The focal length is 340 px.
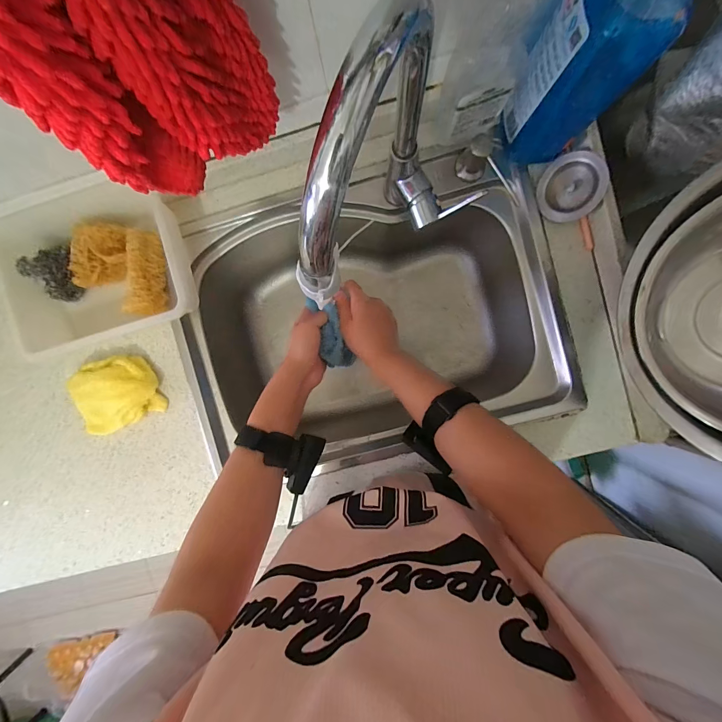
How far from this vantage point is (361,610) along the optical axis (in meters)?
0.200

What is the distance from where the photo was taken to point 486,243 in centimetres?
61.8

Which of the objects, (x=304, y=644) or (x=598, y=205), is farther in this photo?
(x=598, y=205)

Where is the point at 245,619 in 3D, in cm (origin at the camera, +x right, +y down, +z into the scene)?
(-7.6, 16.9, 22.3)

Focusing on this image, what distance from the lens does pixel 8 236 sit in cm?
45.3

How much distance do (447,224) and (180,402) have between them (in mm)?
557

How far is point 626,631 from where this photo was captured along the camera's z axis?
18.0 cm

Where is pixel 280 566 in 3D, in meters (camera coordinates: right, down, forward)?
(-0.063, 0.162, 0.269)

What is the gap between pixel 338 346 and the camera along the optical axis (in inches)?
17.24

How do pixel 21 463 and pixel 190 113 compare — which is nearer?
pixel 190 113

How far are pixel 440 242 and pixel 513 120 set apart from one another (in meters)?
0.236

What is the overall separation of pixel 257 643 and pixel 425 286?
616 mm

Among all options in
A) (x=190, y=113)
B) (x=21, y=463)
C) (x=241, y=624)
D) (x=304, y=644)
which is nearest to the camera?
(x=304, y=644)

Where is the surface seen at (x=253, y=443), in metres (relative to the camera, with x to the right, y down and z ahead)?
(-0.111, 0.085, 0.355)

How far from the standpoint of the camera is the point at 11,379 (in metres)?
0.542

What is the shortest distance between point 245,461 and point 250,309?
40.9 cm

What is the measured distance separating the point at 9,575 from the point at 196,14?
845mm

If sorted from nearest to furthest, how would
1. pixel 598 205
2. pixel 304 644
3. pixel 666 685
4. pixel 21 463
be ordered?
pixel 666 685
pixel 304 644
pixel 598 205
pixel 21 463

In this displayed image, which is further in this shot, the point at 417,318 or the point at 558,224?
the point at 417,318

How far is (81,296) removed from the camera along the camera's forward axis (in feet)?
1.747

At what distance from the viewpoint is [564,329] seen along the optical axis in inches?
19.88

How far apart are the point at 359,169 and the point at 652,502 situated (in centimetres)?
114.2

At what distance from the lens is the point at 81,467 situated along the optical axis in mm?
558
